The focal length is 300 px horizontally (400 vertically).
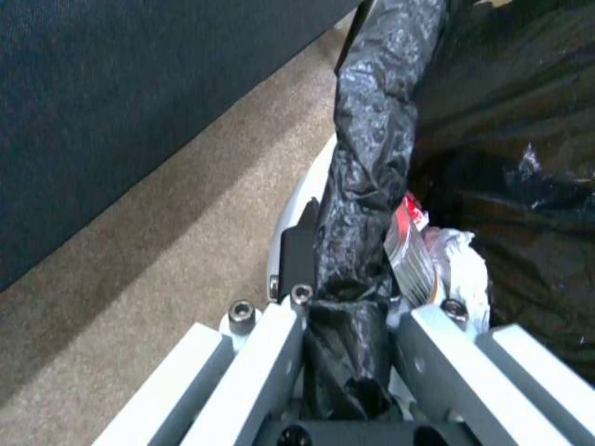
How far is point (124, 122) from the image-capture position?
0.218m

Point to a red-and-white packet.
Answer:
[409,247]

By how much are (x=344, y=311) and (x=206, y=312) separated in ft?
1.247

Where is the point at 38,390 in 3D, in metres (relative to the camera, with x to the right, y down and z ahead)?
(-0.305, 0.147, 0.352)

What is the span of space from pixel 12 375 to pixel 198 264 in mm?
229

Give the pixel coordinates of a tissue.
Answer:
(462, 266)

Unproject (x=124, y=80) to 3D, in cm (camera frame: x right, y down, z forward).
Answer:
(-11.5, -7.2, 19.8)

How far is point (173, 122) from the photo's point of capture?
0.261 meters

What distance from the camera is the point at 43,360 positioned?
14.26 inches

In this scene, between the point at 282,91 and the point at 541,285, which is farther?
the point at 282,91

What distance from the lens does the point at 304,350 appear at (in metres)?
0.098

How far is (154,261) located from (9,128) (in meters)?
0.294

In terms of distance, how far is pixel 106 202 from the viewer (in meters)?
0.251

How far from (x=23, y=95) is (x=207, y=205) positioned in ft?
1.101

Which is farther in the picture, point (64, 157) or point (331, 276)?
point (64, 157)

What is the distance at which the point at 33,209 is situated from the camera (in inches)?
7.74

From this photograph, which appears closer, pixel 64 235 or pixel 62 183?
pixel 62 183

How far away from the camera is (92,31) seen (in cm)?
16.5

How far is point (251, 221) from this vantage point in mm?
504
